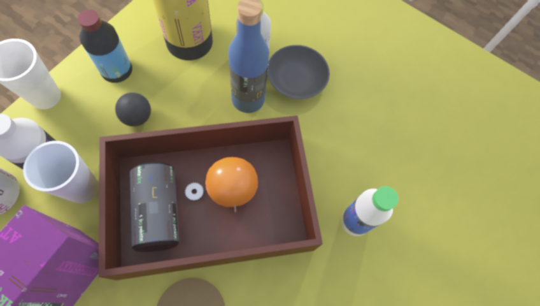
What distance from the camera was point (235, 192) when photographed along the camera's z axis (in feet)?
1.83

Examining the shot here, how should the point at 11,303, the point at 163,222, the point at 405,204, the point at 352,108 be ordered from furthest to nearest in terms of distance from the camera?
the point at 352,108, the point at 405,204, the point at 163,222, the point at 11,303

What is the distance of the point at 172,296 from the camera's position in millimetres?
567

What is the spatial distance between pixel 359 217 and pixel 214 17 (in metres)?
0.48

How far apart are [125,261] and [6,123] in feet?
0.81

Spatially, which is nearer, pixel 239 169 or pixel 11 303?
pixel 11 303

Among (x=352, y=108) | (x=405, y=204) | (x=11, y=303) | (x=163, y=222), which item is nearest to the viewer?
(x=11, y=303)

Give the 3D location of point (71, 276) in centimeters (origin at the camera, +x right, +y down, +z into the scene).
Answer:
(-25.5, 15.8, 49.9)

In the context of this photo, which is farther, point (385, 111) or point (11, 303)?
point (385, 111)

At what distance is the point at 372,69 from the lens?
0.74m

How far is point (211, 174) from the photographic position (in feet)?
1.87

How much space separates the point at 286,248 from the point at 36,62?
0.46 metres

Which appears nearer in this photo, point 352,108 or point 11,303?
point 11,303

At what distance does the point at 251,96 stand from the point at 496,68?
49.2 cm

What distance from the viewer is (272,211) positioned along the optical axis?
24.51 inches

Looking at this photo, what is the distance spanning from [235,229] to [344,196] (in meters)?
0.19

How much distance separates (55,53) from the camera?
1.45 meters

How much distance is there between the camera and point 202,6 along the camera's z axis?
0.62m

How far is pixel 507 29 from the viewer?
141.2 centimetres

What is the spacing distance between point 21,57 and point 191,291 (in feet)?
1.49

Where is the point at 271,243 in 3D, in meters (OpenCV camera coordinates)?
(0.002, 0.140, 0.604)

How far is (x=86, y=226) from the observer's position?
600 millimetres

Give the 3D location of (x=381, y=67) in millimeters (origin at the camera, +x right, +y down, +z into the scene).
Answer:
(213, -162, 739)
